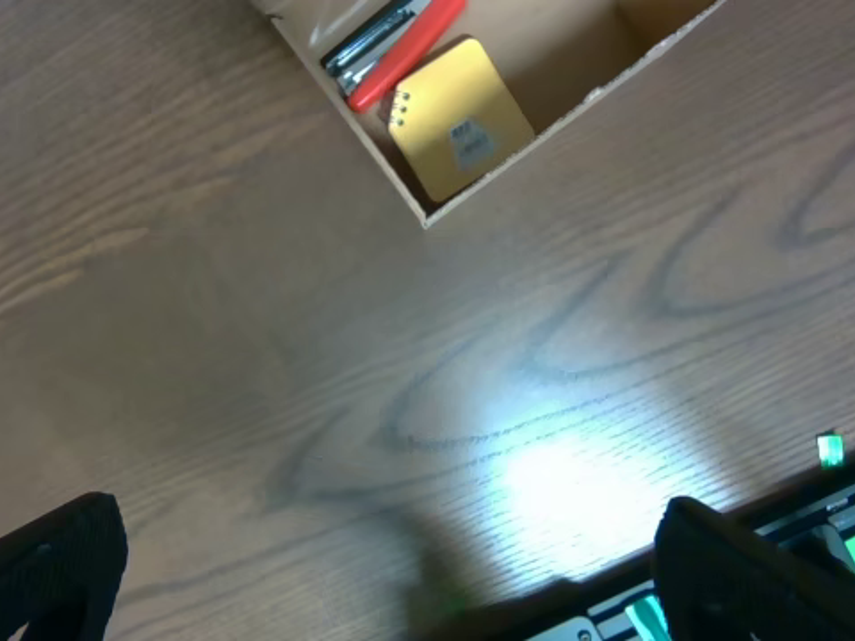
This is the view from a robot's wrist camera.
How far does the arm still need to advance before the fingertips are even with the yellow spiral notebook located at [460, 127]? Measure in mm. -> Still 329 mm.
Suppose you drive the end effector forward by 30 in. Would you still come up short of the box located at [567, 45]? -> No
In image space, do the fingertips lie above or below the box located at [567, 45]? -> In the image, the fingertips are below the box located at [567, 45].
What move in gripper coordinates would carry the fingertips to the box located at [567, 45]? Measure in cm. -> Measured from the fingertips in the gripper's own frame, the box located at [567, 45] lies 12.1 cm right, 6.9 cm up and 35.1 cm forward.
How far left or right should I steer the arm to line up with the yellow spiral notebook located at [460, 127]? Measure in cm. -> 5.1 cm right to line up with the yellow spiral notebook located at [460, 127].
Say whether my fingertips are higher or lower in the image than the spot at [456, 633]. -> In the image, the fingertips appear higher than the spot at [456, 633].
